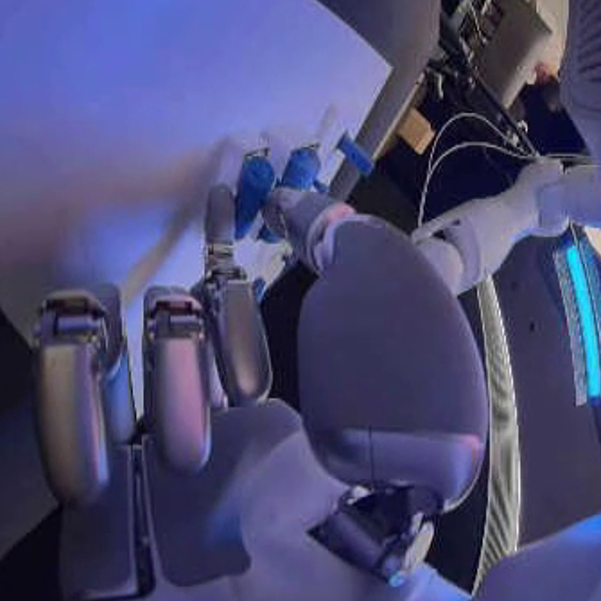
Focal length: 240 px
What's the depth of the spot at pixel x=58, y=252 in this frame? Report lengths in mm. Depth: 58 mm.
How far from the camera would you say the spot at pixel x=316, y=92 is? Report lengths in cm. I'd estimate 14.3 cm.
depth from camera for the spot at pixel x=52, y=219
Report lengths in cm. Somewhere near 4.9 cm.
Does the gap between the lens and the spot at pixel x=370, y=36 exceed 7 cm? yep
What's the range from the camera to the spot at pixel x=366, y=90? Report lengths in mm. Around 226 mm.
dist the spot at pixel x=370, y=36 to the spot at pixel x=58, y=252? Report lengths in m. It's about 0.244 m.
